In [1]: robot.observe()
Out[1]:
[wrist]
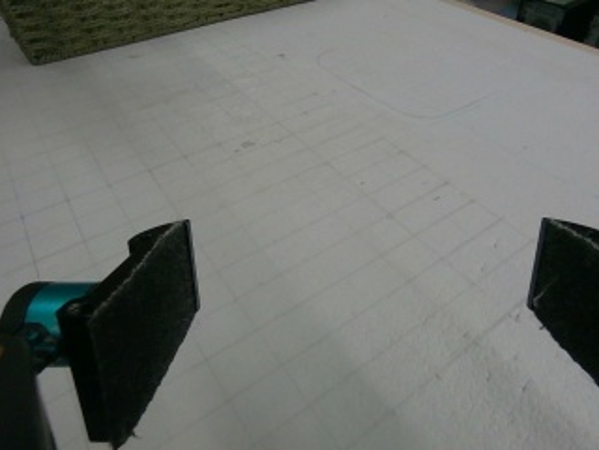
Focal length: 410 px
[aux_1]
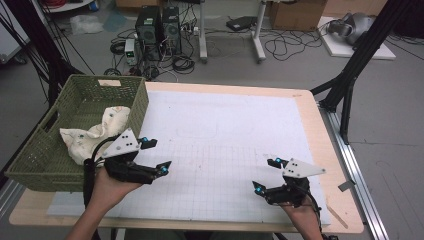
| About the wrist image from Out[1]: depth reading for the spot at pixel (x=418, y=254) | 20.3 centimetres. |
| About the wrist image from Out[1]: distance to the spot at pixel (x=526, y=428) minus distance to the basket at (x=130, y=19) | -24.7 centimetres. |
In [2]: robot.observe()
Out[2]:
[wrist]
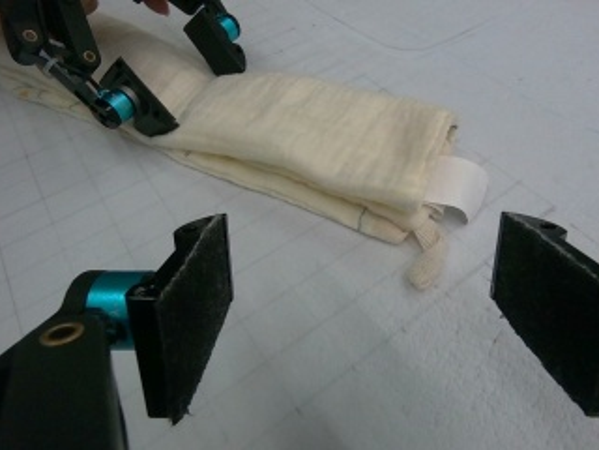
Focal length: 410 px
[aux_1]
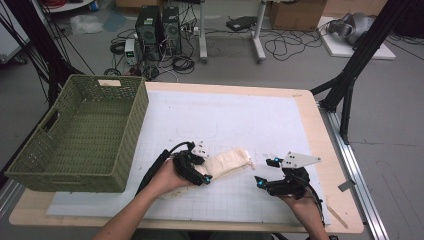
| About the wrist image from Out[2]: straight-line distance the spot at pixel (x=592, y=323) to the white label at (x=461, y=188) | 11.6 centimetres. |
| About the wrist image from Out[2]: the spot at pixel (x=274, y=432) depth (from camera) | 13.4 centimetres. |
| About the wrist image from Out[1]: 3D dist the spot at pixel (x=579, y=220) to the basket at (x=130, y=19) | 40.6 centimetres. |
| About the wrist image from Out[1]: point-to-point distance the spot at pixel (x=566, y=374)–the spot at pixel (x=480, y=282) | 5.0 centimetres. |
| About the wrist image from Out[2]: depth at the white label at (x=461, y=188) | 17.8 centimetres. |
